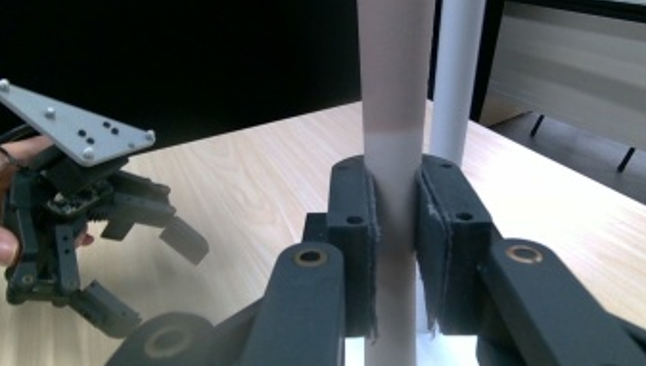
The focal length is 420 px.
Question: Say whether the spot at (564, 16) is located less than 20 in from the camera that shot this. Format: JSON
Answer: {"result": false}

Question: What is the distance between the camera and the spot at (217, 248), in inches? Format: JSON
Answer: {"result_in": 16.1}

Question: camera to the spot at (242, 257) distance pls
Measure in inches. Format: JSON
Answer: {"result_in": 15.6}

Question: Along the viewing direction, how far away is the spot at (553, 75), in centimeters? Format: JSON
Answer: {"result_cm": 148.3}

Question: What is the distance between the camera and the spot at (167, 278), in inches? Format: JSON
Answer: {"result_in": 14.9}

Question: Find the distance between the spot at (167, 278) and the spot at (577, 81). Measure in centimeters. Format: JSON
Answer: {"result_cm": 153.3}

